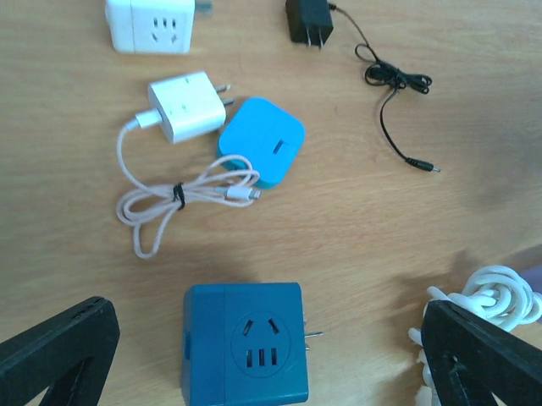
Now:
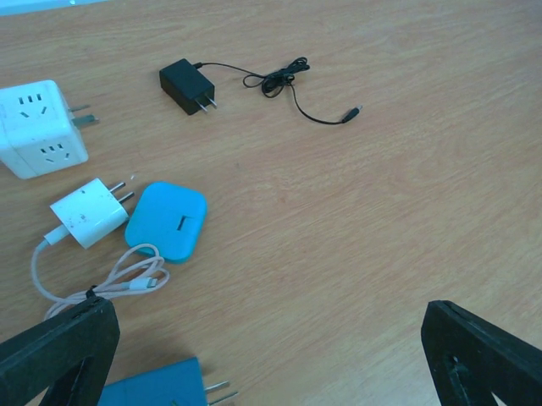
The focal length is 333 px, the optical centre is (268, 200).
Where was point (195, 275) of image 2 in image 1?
[277, 206]
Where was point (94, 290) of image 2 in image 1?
[183, 187]
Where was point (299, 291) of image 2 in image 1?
[375, 253]
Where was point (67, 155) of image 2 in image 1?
[173, 38]
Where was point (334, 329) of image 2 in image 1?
[403, 301]
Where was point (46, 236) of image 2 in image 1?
[138, 116]
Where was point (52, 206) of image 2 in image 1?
[152, 85]
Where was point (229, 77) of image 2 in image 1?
[340, 18]
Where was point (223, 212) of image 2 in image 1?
[315, 152]
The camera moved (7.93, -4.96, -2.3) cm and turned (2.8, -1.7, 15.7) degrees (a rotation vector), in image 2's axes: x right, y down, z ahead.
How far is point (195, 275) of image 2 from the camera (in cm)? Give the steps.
Match in image 1: (277, 206)
Lens distortion: small
Corrected for the turn = (277, 206) rotated by (-2.8, 1.7, -15.7) degrees = (290, 218)
Parallax in x = 290 − 195 = 95 px
Pixels from centre = 290 − 268 = 22 px
Depth = (focal length × move right − pixels from centre × move ahead) / parallax = (333 × 7.93 − 22 × (-2.3)) / 95 = (2640.69 − (-50.6)) / 95 = 2691.29 / 95 = 28.3 cm
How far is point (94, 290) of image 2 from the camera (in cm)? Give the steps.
Match in image 1: (183, 187)
Lens distortion: small
Corrected for the turn = (183, 187) rotated by (-2.8, 1.7, -15.7) degrees = (195, 225)
Parallax in x = 195 − 94 = 101 px
Pixels from centre = 195 − 268 = -73 px
Depth = (focal length × move right − pixels from centre × move ahead) / parallax = (333 × 7.93 − (-73) × (-2.3)) / 101 = (2640.69 − 167.9) / 101 = 2472.79 / 101 = 24.5 cm
